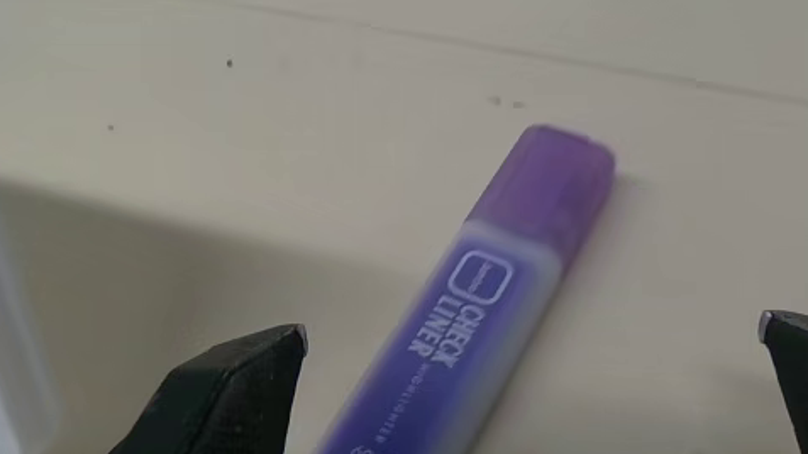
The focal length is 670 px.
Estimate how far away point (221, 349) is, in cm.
8.6
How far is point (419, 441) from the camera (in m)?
0.13
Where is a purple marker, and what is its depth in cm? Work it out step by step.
Position in the image: (454, 366)
Opposite edges: (403, 320), (509, 380)
Apparent size = sqrt((509 - 403)**2 + (380 - 320)**2) = 122 px
Actual size ~ 2.6 cm
Distance = focal length * actual size / apparent size = 670 * 2.6 / 122 = 14.3 cm
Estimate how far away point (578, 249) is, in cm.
17.8
